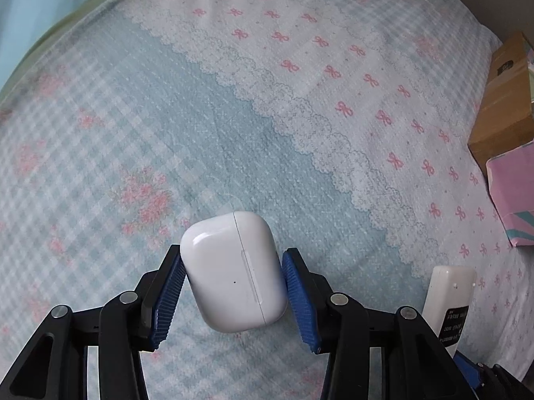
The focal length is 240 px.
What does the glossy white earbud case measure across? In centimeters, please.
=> Something like 3.9 cm.
